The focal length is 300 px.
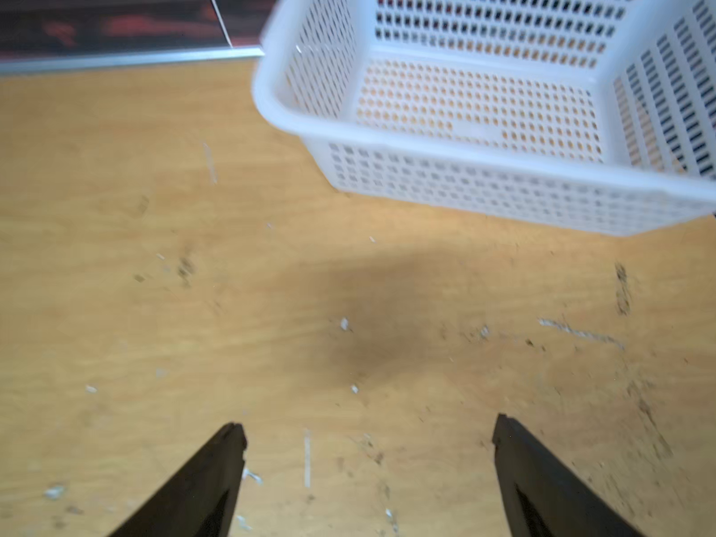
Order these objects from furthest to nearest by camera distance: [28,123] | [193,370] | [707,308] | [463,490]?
1. [28,123]
2. [707,308]
3. [193,370]
4. [463,490]

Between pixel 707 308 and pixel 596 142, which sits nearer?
pixel 707 308

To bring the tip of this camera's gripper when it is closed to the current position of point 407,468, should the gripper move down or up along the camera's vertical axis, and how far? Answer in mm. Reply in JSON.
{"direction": "down", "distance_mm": 74}

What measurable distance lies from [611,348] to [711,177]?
138mm

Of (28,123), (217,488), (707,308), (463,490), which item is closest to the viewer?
(217,488)

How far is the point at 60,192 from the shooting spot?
0.277 meters

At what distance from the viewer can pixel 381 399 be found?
0.216 m

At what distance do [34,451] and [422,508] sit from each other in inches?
10.07

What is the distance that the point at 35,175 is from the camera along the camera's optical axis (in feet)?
0.929

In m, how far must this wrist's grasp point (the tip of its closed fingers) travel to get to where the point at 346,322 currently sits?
0.142

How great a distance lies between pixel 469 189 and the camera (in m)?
0.224

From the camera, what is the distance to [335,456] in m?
0.202

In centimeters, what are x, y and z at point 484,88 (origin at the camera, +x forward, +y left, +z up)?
(33.3, -14.1, 18.7)

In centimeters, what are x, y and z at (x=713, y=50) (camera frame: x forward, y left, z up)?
(24.0, -28.7, 16.4)

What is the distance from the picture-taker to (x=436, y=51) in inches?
13.52

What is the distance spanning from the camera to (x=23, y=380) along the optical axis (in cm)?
21.5

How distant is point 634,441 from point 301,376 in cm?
23.8

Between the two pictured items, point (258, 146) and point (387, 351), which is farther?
point (258, 146)

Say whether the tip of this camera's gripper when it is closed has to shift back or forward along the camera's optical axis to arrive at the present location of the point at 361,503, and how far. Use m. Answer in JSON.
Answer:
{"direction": "forward", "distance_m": 0.097}

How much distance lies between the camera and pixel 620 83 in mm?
315

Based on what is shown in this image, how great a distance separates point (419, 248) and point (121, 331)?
24.5cm

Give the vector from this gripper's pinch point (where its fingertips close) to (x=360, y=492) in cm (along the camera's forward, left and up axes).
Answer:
(9.9, -0.1, -8.5)

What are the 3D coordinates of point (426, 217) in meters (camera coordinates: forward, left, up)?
(0.277, -0.063, 0.044)

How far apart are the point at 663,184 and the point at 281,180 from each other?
0.273 metres

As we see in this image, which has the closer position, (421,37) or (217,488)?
(217,488)

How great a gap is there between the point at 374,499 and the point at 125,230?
28.1cm

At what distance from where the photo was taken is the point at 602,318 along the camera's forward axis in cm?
24.3
